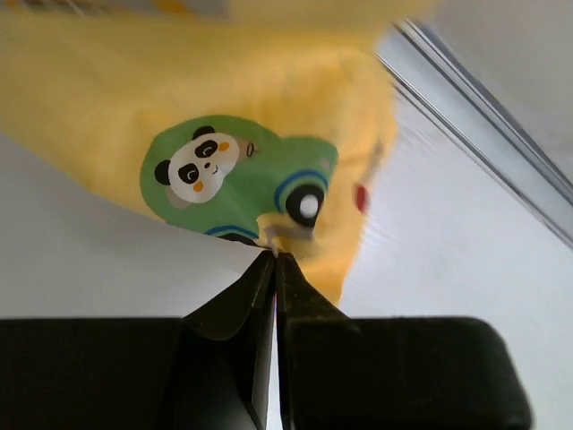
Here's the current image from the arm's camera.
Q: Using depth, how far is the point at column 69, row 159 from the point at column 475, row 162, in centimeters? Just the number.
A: 21.8
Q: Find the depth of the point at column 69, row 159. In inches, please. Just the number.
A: 5.3
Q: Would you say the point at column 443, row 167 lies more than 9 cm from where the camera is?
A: Yes
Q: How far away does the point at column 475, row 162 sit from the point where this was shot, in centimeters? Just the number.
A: 21.7
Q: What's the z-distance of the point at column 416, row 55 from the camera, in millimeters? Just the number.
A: 190
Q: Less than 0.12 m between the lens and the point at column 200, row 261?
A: No
